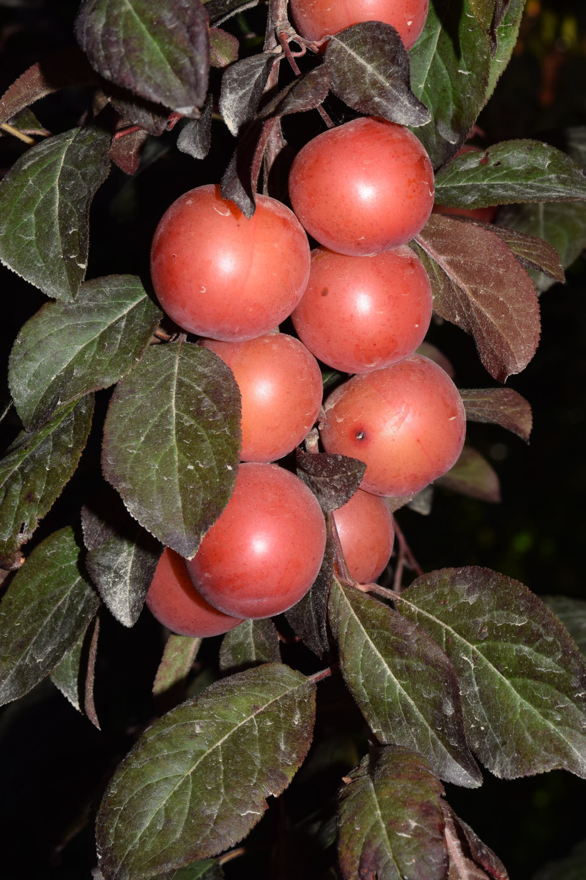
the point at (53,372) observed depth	26.9 centimeters
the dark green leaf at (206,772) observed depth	26.9 centimeters
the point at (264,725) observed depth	28.1 centimeters
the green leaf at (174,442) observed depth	25.6 centimeters
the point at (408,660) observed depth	28.0 centimeters
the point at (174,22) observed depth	23.2 centimeters
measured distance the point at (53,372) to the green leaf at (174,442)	3.6 centimeters
